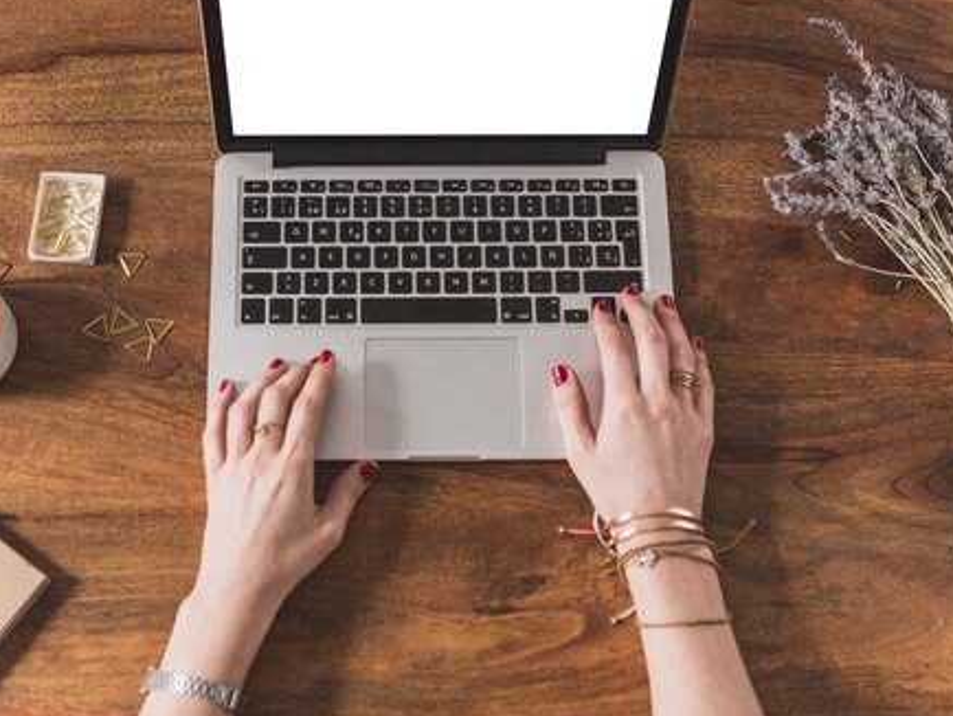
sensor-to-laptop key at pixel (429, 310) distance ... 115.0 cm
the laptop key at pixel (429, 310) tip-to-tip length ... 8.9 cm
